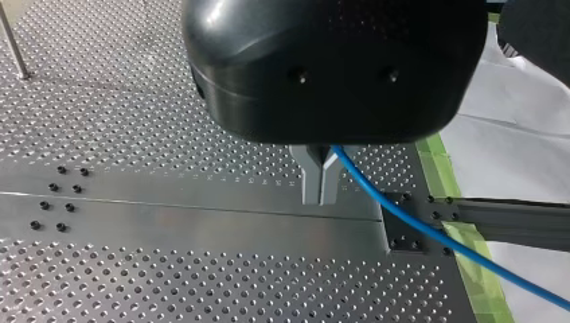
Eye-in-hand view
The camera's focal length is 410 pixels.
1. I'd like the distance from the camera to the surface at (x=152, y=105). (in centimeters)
Depth: 66.9 cm.
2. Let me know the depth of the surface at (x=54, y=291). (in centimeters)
About 45.3 cm.
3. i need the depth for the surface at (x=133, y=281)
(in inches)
Roughly 18.6 in.
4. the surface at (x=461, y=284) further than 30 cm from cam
Yes.
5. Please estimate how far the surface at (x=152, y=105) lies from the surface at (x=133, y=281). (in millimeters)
They're about 311 mm apart.
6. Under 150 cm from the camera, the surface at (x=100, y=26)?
Yes.
